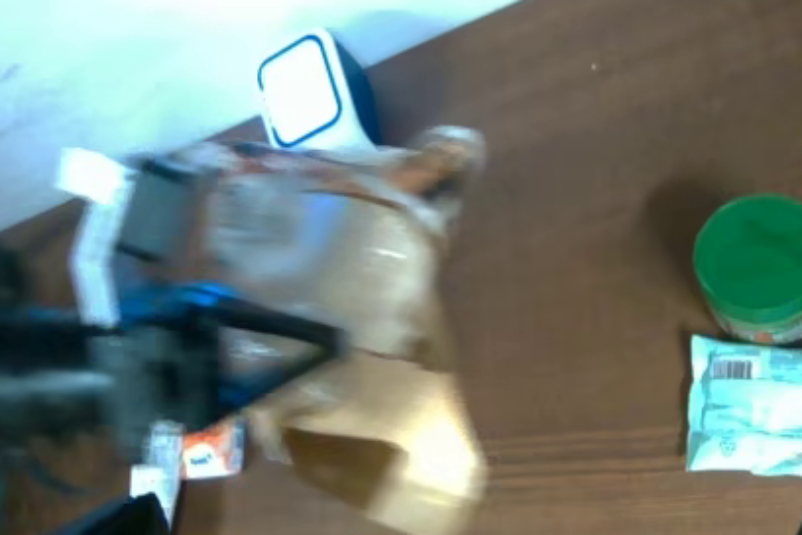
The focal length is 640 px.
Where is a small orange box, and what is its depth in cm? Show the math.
Location: (209, 451)
Edge pixels: (183, 449), (244, 449)
Size in pixels = 244 − 183 = 61 px
Actual size ≈ 5.6 cm
Distance from the camera = focal length × actual size / size in pixels = 640 × 5.6 / 61 = 58.8 cm
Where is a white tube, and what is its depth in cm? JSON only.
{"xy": [170, 459], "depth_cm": 55.8}
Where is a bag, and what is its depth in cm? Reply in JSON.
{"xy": [366, 337], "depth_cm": 33.3}
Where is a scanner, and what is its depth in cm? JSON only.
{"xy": [307, 89], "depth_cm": 55.7}
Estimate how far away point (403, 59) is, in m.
0.621
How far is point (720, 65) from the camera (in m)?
0.467
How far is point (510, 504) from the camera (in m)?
0.441
